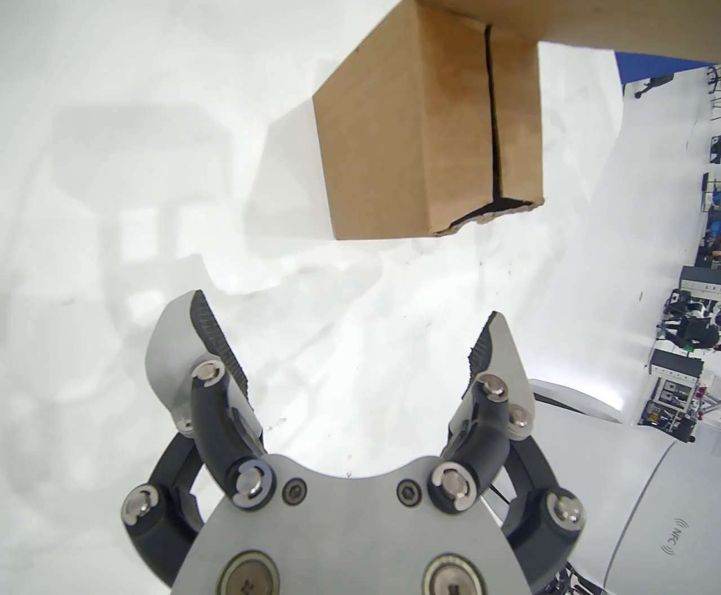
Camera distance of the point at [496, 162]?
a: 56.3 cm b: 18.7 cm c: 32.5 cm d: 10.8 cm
d: 10.8 cm
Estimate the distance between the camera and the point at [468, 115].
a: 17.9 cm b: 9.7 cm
b: 9.7 cm
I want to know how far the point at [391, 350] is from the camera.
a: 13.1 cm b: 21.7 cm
b: 21.7 cm
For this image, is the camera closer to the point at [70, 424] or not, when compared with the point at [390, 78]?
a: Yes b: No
b: No
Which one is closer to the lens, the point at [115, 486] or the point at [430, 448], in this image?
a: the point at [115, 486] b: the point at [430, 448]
a: the point at [115, 486]
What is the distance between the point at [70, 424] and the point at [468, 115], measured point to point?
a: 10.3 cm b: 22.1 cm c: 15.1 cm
b: 22.1 cm
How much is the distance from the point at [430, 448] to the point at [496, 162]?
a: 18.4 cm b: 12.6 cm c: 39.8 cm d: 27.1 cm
d: 27.1 cm
